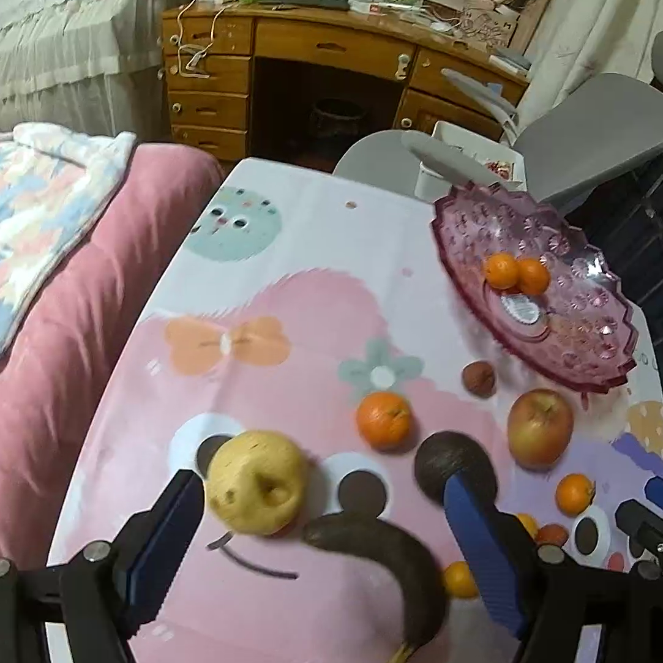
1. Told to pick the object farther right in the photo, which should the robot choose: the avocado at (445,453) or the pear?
The avocado
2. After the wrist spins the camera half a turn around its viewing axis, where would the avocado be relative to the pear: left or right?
Left
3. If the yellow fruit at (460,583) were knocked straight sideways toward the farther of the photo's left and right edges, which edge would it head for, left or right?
Left
